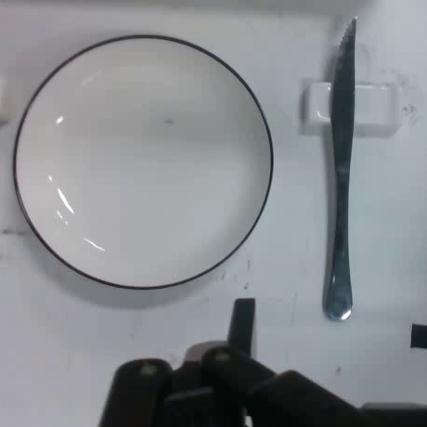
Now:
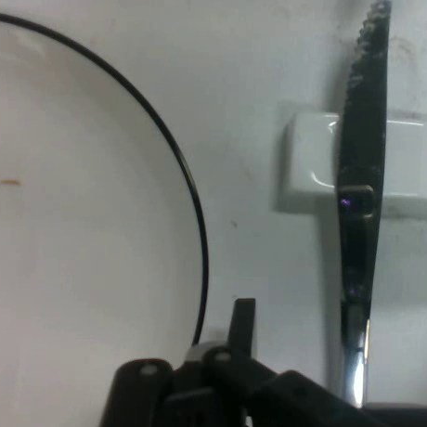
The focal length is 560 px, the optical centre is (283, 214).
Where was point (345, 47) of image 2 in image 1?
[333, 49]
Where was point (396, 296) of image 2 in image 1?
[362, 175]
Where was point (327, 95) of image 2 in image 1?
[325, 73]
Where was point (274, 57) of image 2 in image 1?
[297, 55]
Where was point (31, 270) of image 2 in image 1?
[181, 164]
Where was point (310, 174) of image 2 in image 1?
[317, 114]
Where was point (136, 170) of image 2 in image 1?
[231, 114]
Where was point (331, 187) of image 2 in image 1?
[328, 119]
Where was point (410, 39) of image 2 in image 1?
[366, 44]
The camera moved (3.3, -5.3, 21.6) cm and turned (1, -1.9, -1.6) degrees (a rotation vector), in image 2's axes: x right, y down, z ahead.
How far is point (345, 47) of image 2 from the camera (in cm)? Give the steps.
Match in image 1: (333, 49)
Lens distortion: small
With the camera's turn undone = (333, 49) rotated by (-1, 1.9, 1.6) degrees = (356, 61)
Disparity in y = 61 - 47 = 14 px
Pixels from centre = 61 - 214 = -153 px
Depth = (focal length × move down - pixels from centre × move ahead) / disparity = (560 × (-5.3) - (-153) × 21.6) / 14 = (-2968 - (-3304.8)) / 14 = 336.8 / 14 = 24.1 cm
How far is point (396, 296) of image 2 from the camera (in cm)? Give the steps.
Match in image 1: (362, 175)
Lens distortion: small
With the camera's turn undone = (362, 175) rotated by (-1, 1.9, 1.6) degrees = (382, 187)
Disparity in y = 187 - 296 = -109 px
Pixels from centre = 187 - 214 = -27 px
Depth = (focal length × move down - pixels from centre × move ahead) / disparity = (560 × (-5.3) - (-27) × 21.6) / (-109) = (-2968 - (-583.2)) / (-109) = -2384.8 / (-109) = 21.9 cm
